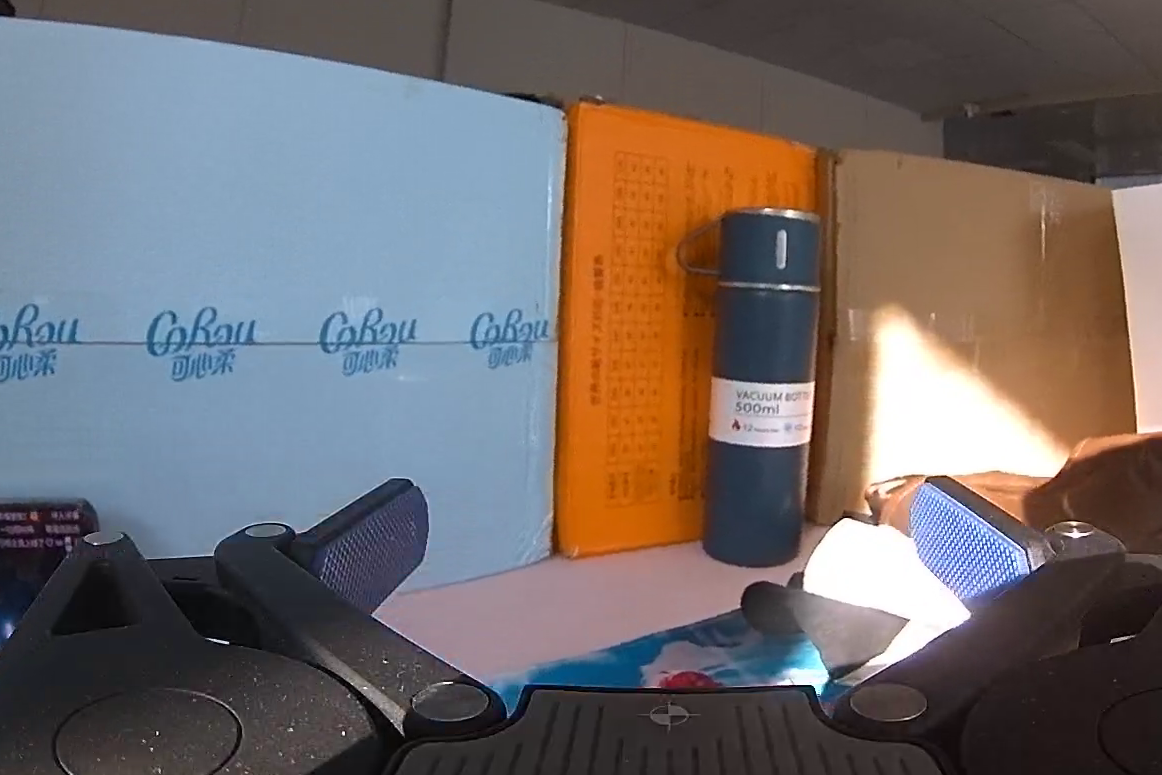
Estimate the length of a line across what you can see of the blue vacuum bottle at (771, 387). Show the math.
True size: about 6.1 cm
Edge pixels: (712, 384), (813, 390)
Size in the image = sqrt((813 - 712)^2 + (390 - 384)^2) = 101 px
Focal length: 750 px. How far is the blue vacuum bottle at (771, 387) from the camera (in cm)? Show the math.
Depth = focal length * true size / size in the image = 750 * 6.1 / 101 = 45.3 cm
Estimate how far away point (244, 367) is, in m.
0.290
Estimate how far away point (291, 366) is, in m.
0.307
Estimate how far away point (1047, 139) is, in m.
5.070
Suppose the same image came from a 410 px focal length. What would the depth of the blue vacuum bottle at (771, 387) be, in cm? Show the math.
Depth = focal length * true size / size in the image = 410 * 6.1 / 101 = 24.8 cm
